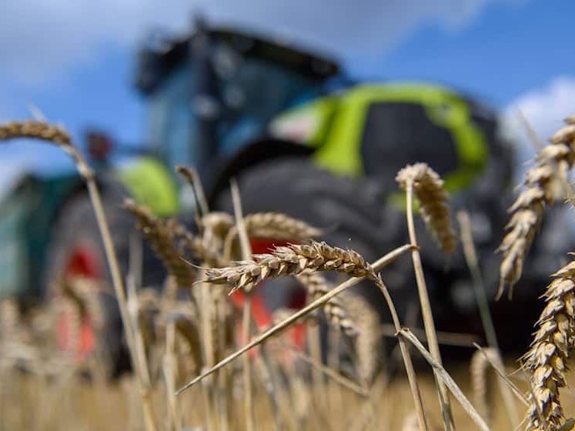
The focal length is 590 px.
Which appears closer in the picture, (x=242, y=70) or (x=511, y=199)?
(x=511, y=199)

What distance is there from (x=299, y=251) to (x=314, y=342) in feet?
2.45

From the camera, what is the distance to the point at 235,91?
3561 millimetres

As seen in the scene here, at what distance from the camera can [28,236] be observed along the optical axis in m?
4.78

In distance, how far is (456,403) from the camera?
1.94 meters

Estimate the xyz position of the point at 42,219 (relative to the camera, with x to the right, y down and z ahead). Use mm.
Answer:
(-1972, 34, 4897)

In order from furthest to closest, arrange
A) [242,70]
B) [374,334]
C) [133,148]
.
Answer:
[133,148]
[242,70]
[374,334]

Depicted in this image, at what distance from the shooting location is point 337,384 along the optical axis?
122 cm

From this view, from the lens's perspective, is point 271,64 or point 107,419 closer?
point 107,419

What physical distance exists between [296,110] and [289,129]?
31cm

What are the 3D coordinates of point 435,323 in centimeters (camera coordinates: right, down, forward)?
(57, 42, 226)

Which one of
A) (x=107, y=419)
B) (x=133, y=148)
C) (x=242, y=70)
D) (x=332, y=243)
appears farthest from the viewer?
(x=133, y=148)

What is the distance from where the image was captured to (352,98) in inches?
119

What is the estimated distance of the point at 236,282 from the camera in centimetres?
39

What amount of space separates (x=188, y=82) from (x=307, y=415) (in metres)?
2.94

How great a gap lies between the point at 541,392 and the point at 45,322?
6.66 feet

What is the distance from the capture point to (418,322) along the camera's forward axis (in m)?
2.18

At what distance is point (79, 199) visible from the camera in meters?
4.11

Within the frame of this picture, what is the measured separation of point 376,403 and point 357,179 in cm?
162

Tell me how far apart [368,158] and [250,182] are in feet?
1.78

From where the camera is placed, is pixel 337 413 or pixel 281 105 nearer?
pixel 337 413

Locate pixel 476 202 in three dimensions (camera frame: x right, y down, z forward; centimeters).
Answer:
(73, -5, 227)

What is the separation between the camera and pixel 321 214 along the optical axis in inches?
89.2
